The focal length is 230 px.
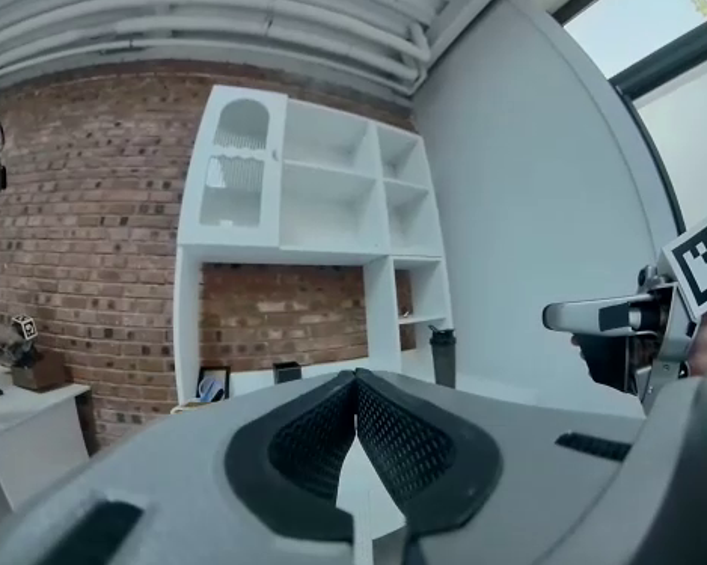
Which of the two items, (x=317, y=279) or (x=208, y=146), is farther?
(x=317, y=279)

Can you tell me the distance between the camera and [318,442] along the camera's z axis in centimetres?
8.2

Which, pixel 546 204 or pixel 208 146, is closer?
pixel 208 146

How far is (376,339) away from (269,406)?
0.890 m

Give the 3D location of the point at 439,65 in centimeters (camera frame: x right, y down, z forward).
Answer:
(64.5, -154.6, 116.9)

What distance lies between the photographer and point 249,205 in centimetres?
63.2

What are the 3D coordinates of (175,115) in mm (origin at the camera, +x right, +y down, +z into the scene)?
(-911, -831, 790)

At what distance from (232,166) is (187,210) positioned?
0.666ft

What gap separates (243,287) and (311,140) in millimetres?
759

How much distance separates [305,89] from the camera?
111.5 centimetres

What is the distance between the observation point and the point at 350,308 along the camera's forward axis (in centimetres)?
107.3

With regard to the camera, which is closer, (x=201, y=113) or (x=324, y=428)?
(x=324, y=428)

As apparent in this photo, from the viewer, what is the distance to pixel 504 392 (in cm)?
101.9

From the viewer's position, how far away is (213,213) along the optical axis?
0.586m

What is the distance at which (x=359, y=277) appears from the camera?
110.9cm

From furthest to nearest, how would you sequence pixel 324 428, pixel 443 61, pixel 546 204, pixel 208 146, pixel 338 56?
pixel 443 61 > pixel 338 56 > pixel 546 204 > pixel 208 146 > pixel 324 428

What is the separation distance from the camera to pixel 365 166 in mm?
952

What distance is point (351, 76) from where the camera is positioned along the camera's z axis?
121.6cm

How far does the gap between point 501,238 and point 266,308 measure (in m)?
1.165

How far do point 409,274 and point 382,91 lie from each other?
1.414 metres

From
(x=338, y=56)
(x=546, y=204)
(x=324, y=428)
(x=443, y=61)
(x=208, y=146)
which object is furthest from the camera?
(x=443, y=61)

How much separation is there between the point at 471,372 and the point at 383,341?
71.4 cm

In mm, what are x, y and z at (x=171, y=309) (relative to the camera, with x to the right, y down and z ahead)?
(-716, 124, 758)
